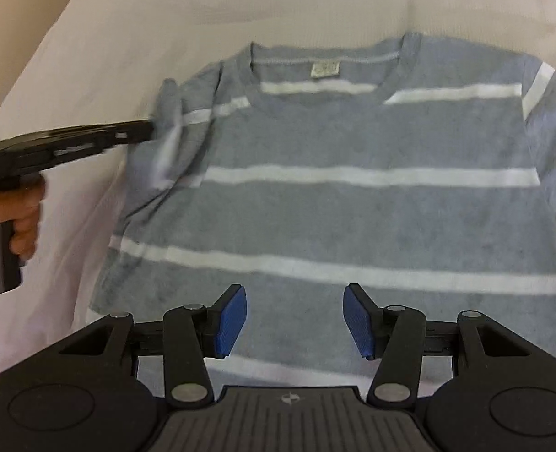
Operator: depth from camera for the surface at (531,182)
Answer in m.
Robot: 0.205 metres.
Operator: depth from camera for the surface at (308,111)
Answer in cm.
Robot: 29.9 centimetres or so.
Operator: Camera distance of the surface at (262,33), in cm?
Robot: About 35.7 centimetres from the camera.
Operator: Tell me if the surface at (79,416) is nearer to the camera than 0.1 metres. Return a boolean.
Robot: True
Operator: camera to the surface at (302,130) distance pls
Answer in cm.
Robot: Depth: 29.5 centimetres.
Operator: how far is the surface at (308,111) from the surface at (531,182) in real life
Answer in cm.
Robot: I'd say 20.3 centimetres.
